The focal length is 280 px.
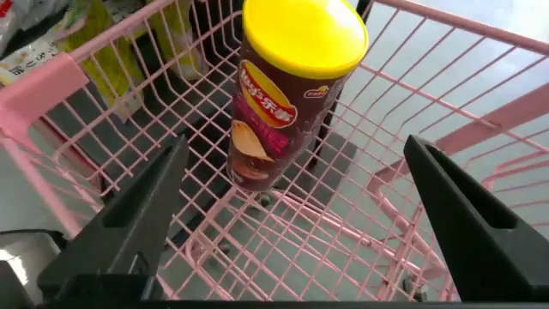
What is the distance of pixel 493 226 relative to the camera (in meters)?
0.08

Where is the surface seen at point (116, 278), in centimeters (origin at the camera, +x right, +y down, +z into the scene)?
(-3.5, 2.8, 6.1)

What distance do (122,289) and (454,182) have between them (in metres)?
0.10

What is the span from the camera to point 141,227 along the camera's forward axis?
3.04 inches

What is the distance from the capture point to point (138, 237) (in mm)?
76

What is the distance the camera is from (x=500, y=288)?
0.220 feet

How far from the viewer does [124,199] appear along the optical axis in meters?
0.08

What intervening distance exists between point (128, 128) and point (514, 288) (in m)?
0.52

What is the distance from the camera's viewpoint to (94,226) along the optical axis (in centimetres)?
7.4

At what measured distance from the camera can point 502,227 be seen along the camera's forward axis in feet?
0.25

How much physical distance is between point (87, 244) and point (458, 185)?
0.11 meters

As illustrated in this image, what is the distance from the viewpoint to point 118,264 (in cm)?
6.6

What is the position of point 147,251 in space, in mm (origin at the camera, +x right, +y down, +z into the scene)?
(-37, 29, 82)

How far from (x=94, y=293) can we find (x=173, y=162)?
53 millimetres

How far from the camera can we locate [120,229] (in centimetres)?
7.3

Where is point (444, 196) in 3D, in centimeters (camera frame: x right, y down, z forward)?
(5.6, 1.4, 9.0)

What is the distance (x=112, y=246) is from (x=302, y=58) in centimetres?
14.7
